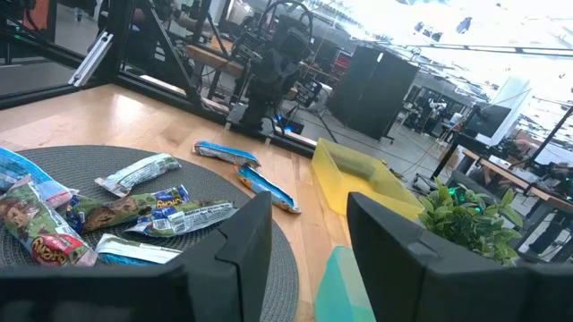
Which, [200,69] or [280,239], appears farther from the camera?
[200,69]

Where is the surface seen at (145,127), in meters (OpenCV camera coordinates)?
(-0.267, -0.061, 0.550)

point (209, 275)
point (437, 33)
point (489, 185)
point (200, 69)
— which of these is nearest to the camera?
point (209, 275)

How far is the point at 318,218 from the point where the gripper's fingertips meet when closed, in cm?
40.4

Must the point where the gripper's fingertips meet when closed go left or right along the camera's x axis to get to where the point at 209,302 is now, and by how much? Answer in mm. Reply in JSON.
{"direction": "left", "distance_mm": 22}

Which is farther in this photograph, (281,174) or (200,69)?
(200,69)

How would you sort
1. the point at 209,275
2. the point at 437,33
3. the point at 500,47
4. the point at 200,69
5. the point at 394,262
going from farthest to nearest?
1. the point at 437,33
2. the point at 500,47
3. the point at 200,69
4. the point at 394,262
5. the point at 209,275

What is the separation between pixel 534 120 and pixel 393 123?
6.539 feet

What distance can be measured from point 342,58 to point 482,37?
6.933 feet

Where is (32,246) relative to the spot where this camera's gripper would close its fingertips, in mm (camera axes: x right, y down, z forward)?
(-212, 51, 120)

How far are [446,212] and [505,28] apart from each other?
5091 mm

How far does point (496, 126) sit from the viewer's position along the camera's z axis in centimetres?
331.3

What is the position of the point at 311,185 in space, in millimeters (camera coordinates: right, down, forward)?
(54, 55, 615)

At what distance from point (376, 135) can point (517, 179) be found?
2700 millimetres

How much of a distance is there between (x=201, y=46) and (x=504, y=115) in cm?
334.9

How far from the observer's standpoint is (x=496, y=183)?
10.172 feet

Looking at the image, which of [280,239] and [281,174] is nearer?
[280,239]

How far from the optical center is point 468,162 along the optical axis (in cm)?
351.9

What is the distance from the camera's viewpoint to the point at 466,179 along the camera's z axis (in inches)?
129.48

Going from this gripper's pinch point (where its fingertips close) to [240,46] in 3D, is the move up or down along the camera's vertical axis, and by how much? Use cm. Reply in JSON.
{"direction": "up", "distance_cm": 23.2}

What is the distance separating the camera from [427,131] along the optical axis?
4940 mm

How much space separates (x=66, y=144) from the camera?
15.82 inches

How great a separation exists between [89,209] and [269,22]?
1.676 feet

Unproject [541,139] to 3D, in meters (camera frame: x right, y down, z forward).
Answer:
(2.805, -0.212, 3.151)

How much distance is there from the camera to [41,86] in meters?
0.526

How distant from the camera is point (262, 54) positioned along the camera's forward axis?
0.580m

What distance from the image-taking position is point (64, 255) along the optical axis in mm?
224
